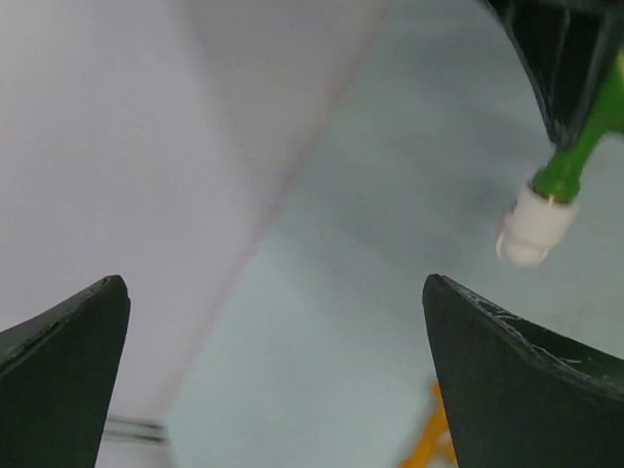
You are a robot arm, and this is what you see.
For the small orange plastic tap at pixel 433,442 to get to the white fitting at pixel 538,221, it must be dragged across the image to the right.
the depth move for the white fitting at pixel 538,221 to reach the small orange plastic tap at pixel 433,442, relative to the camera, is farther
In image terms, the vertical direction the white fitting at pixel 538,221 must move to reach the small orange plastic tap at pixel 433,442 is down.
